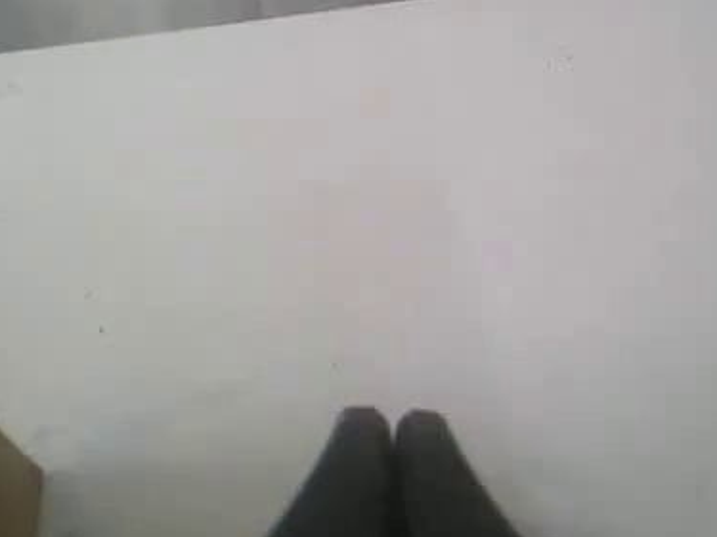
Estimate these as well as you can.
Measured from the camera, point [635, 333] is 0.41 m away.
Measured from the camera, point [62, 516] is 0.38 m away.
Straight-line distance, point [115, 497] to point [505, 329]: 0.18 m.
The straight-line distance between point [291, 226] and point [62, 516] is 0.17 m.
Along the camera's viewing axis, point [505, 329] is 0.42 m out.
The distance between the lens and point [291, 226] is 0.47 m.
